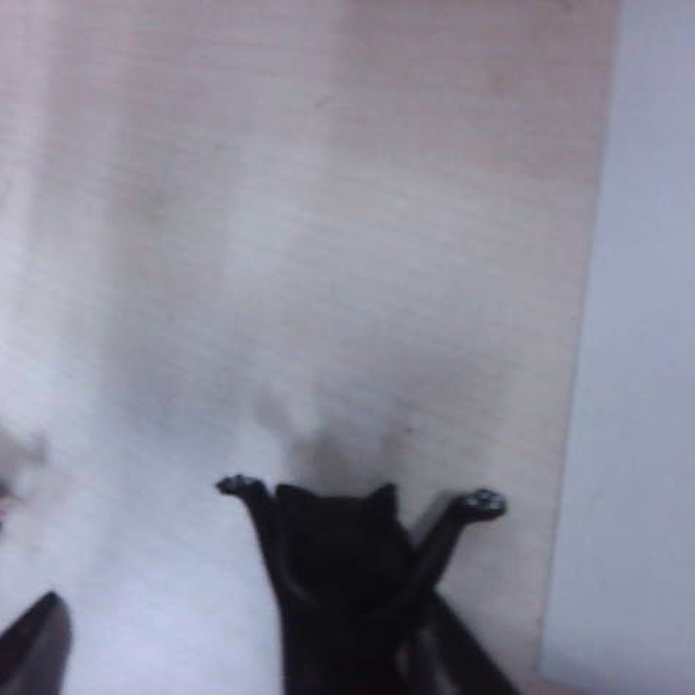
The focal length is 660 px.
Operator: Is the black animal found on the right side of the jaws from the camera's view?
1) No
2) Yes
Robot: 2
